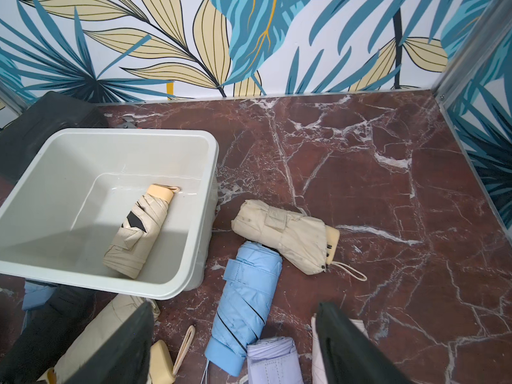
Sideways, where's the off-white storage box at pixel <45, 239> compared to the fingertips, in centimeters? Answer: left 31.1 centimeters
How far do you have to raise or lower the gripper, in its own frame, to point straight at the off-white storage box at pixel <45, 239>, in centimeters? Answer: down 13.6 centimeters
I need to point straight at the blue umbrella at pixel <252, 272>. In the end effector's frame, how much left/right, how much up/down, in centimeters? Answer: right 2.3 centimeters / down 15.8 centimeters
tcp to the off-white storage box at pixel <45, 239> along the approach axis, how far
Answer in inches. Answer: 8.4 inches
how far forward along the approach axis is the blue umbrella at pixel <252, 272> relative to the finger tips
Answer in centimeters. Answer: 17.2 centimeters
